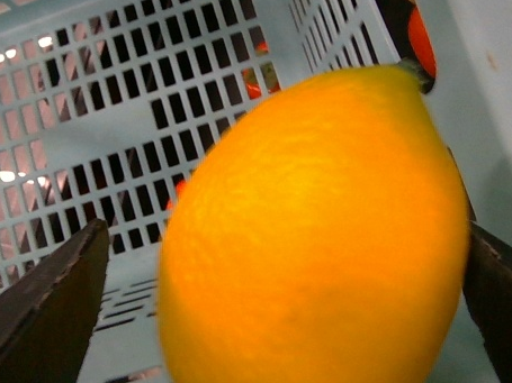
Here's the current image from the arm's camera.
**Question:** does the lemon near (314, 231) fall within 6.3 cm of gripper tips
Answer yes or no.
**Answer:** Yes.

